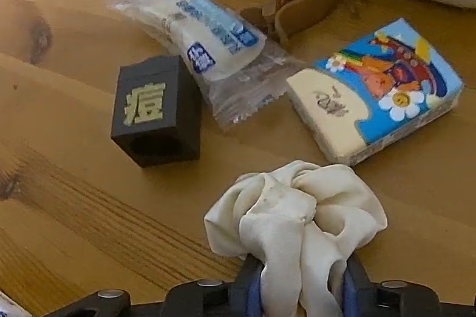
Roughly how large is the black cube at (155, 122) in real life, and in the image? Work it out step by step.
Physical size ≈ 5.1 cm
Opposite edges: (154, 165), (159, 56)
Size in the image = √((159 - 154)² + (165 - 56)²) = 109 px
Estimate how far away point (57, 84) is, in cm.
24.9
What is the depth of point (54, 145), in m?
0.229
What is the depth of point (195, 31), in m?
0.216
